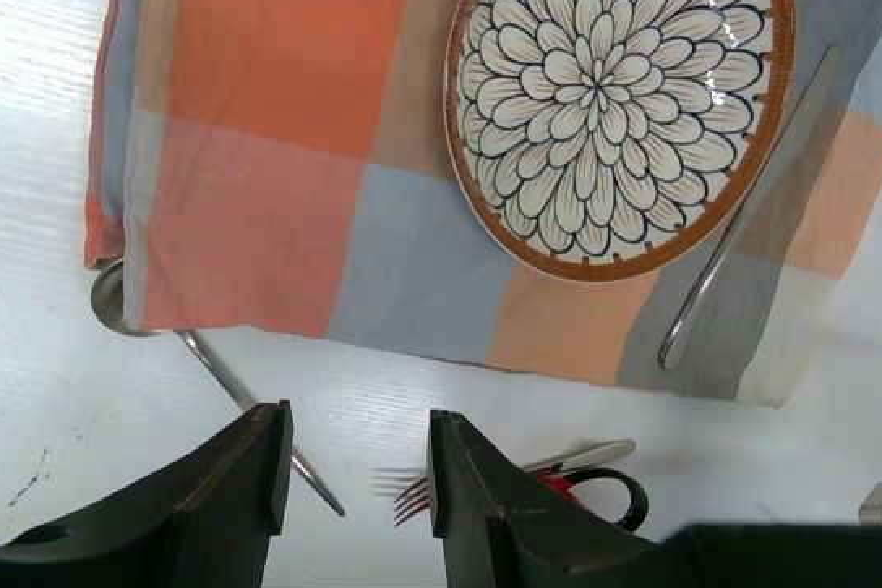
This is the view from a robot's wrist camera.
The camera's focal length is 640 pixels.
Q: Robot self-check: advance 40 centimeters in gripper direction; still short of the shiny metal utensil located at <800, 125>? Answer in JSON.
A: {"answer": false}
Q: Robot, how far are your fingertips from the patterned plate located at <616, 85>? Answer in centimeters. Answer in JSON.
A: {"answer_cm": 29.1}
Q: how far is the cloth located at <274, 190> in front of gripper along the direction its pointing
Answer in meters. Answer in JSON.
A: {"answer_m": 0.179}
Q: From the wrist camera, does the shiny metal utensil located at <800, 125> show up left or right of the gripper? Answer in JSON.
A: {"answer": "right"}
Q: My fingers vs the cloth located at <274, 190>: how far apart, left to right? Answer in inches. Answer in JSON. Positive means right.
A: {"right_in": -1.9}
